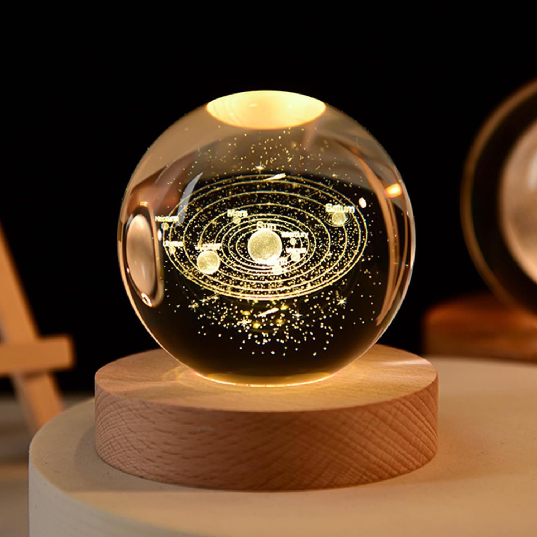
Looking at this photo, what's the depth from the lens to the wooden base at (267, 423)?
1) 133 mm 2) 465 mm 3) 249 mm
3
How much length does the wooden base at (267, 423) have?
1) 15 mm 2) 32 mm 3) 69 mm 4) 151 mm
3
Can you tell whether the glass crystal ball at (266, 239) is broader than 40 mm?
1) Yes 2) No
1
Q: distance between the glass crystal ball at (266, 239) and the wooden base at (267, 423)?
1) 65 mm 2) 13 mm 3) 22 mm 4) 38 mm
4
